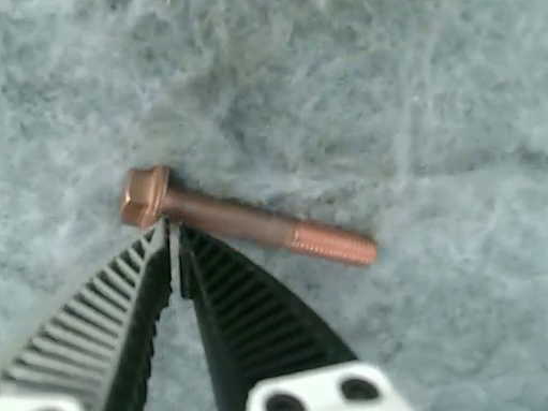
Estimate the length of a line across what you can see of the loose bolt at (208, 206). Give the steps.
Physical size ≈ 6.7 cm
Endpoints: (122, 192), (359, 232)
Apparent size = √((359 - 122)² + (232 - 192)²) = 240 px
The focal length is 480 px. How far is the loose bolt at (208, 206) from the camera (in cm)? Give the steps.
Depth = focal length × physical size / apparent size = 480 × 6.7 / 240 = 13.4 cm
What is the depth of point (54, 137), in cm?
12.5
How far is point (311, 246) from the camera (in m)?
0.135
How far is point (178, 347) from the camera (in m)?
0.149
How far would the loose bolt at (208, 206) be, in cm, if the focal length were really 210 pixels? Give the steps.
Depth = focal length × physical size / apparent size = 210 × 6.7 / 240 = 5.9 cm
